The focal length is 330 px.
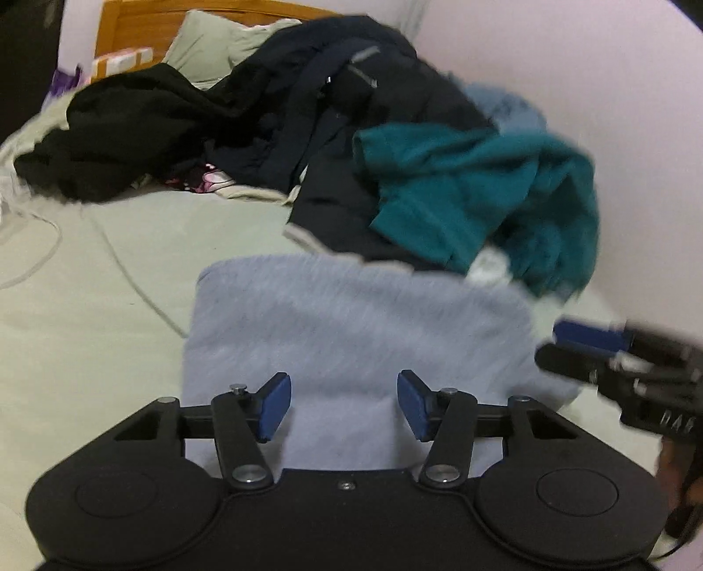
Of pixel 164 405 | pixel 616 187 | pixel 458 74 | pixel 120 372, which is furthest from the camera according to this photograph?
pixel 458 74

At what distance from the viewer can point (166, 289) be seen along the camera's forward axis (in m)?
0.307

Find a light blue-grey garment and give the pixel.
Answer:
(352,334)

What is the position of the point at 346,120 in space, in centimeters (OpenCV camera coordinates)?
(0.0, -31.0, 48.6)

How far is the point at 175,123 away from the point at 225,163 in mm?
110

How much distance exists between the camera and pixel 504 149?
17.20 inches

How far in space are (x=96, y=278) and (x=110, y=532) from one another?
35.0 cm

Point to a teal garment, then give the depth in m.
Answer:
(475,193), 0.461 m

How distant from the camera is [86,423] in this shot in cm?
19.0

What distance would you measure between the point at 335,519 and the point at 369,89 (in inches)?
21.52

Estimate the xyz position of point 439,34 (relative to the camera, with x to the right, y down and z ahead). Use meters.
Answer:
(0.428, -1.248, 1.076)

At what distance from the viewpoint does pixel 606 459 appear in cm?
5.4

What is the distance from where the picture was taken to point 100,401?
0.208 metres

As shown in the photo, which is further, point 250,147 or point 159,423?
point 250,147

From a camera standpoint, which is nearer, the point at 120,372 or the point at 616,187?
the point at 120,372

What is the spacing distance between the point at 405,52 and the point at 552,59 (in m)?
0.671

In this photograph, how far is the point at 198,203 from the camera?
439 millimetres

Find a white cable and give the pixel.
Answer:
(59, 238)

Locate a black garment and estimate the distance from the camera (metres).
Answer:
(123,132), 0.348 metres

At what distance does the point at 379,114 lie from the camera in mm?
442

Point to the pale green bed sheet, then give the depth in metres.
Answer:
(88, 308), 0.259 metres

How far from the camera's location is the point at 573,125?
2.230ft
